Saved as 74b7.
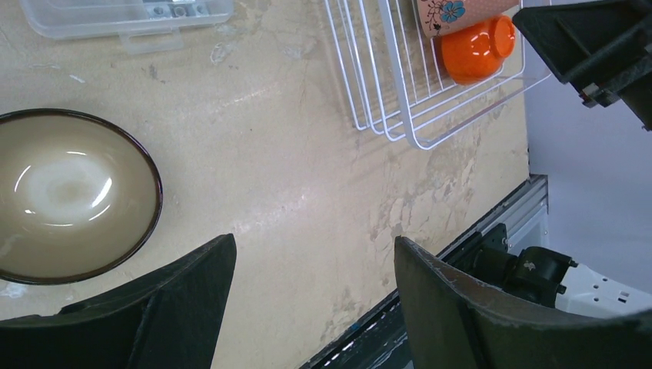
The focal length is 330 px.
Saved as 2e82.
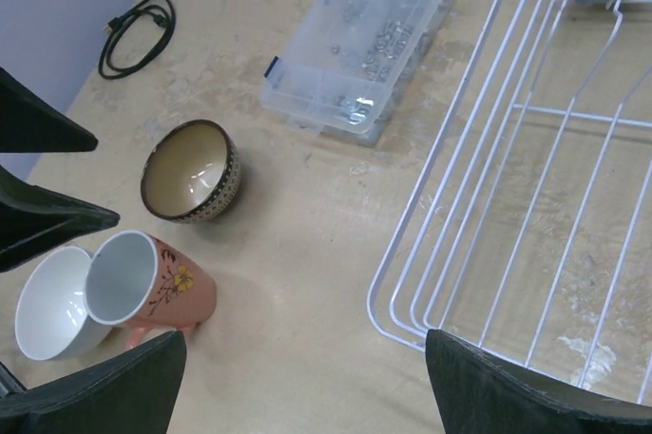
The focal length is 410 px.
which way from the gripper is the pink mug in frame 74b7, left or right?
right
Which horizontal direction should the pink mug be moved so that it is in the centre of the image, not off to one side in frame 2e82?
right
